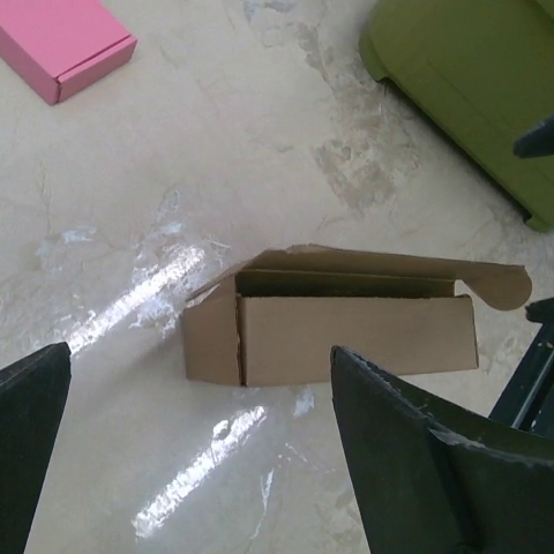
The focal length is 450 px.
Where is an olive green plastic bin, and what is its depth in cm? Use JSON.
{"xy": [488, 66], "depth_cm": 40.7}
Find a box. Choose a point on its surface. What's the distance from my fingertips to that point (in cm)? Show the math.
Where the fingertips would meet: at (198, 355), depth ≈ 14.8 cm
Box: at (263, 326), depth ≈ 24.6 cm
Ahead = object depth − fingertip depth = 24.6 − 14.8 = 9.8 cm
Right of the fingertips ≈ 3.0 cm
Down from the fingertips ≈ 0.0 cm
Straight-line distance = √(ahead² + right² + down²) = √(9.8² + 3.0² + 0.0²) = 10.2 cm
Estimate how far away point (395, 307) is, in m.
0.283
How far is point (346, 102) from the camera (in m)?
0.467
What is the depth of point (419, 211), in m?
0.459
